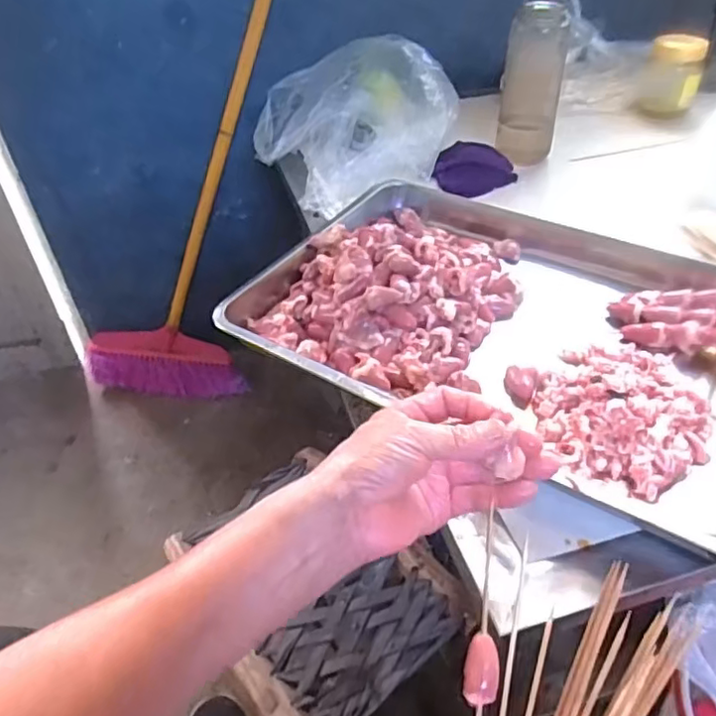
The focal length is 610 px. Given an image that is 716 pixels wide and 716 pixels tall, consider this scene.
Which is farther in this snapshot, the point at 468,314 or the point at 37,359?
the point at 37,359

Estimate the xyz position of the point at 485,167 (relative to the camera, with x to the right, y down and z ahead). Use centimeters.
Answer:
(16.3, -24.5, 78.2)

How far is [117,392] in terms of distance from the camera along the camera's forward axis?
1.214 meters

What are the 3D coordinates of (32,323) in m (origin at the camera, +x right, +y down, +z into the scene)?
(-0.659, -0.069, 1.234)

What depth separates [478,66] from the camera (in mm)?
1019

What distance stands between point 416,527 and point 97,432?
3.156ft

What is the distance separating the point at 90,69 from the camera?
906 mm

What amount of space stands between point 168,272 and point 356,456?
2.903 ft

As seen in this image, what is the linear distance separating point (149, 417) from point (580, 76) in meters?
0.966

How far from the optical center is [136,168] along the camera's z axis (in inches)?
40.14

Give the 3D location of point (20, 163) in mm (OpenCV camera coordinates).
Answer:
(-562, -324, 1015)

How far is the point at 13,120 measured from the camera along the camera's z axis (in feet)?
3.132

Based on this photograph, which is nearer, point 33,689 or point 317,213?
point 33,689

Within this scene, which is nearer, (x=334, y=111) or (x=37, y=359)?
(x=334, y=111)

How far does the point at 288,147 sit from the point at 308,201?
13.9 centimetres

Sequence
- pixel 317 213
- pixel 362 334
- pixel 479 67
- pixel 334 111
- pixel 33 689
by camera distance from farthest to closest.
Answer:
pixel 479 67
pixel 334 111
pixel 317 213
pixel 362 334
pixel 33 689

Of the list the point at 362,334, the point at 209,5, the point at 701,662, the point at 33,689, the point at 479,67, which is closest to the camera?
the point at 33,689

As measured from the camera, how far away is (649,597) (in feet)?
1.292

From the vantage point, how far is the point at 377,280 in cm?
53.8

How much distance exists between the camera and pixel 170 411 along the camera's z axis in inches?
46.39

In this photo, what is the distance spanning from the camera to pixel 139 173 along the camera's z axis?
1024 millimetres

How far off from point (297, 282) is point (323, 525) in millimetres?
326

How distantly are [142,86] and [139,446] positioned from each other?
0.618 meters
